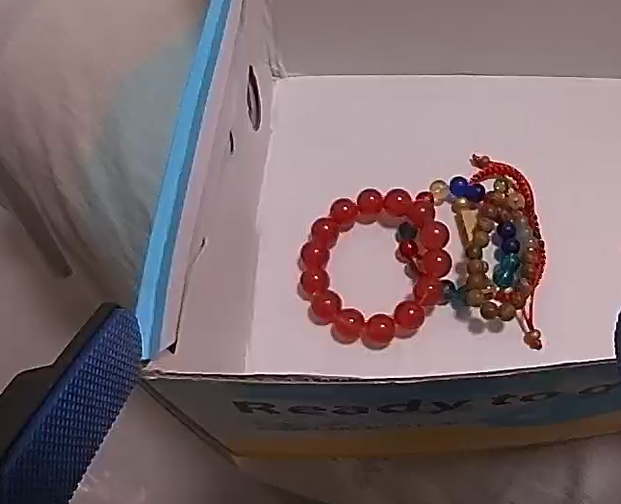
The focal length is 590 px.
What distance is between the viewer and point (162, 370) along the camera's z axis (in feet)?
0.488

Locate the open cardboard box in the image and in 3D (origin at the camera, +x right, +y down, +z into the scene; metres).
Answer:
(458, 412), at (0.043, 0.049, 0.169)

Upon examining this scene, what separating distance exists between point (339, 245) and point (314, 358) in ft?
0.192

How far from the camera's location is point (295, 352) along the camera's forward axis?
261 mm

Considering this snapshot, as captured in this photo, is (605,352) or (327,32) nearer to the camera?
(605,352)

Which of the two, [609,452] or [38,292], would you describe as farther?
[38,292]

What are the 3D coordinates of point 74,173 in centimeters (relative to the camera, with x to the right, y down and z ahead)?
(-15.8, -4.7, 37.2)

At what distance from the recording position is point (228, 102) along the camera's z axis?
0.731ft

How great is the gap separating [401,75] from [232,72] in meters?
0.150

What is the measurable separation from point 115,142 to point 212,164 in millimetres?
176

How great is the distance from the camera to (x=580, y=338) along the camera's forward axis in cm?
25.0

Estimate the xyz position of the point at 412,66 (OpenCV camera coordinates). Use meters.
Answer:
(0.061, -0.111, 0.340)

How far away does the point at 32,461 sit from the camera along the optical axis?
7.6 cm

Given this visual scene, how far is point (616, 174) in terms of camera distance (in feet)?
0.973

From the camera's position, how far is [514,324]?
0.844ft

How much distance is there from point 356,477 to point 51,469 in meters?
0.192

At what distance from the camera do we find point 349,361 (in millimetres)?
256

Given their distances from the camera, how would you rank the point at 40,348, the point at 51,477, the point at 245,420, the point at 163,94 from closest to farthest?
the point at 51,477 → the point at 245,420 → the point at 163,94 → the point at 40,348

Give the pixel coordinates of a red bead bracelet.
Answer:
[376, 267]
